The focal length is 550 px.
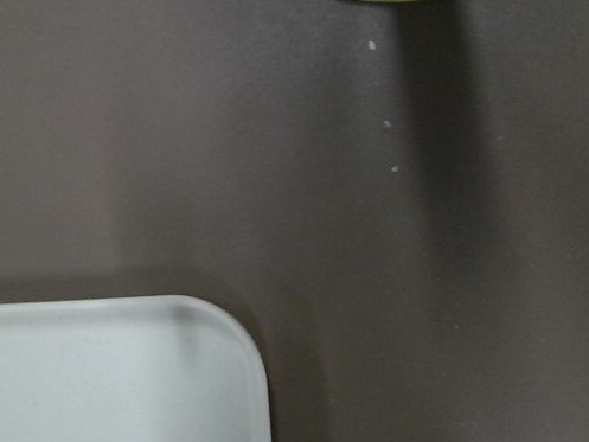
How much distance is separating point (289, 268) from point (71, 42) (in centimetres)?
13.4

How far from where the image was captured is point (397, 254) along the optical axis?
0.684 feet

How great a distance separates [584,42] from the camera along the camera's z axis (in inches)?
7.91

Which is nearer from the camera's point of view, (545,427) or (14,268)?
(545,427)

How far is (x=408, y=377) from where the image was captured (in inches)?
8.16

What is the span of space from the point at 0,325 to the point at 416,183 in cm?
18.5

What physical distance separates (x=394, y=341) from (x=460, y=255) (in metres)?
0.041

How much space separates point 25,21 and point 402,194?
0.177m

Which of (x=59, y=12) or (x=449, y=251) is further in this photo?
(x=59, y=12)

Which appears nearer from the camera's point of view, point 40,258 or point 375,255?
point 375,255

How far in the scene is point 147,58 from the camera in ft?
0.737

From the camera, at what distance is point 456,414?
0.204m

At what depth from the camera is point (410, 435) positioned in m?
0.207

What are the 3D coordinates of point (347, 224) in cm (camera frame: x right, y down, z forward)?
(2.0, 0.1, 21.1)

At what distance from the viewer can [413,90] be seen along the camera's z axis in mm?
209

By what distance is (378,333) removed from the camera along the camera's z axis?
0.686 feet

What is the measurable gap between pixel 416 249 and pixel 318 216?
1.53 inches

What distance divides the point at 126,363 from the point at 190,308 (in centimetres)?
3.7

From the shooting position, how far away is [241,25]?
219 mm

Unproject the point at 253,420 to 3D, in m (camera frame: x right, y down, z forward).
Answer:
(-0.016, 0.079, 0.215)

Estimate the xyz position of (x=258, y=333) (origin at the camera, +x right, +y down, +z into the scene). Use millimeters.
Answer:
(-14, 45, 215)
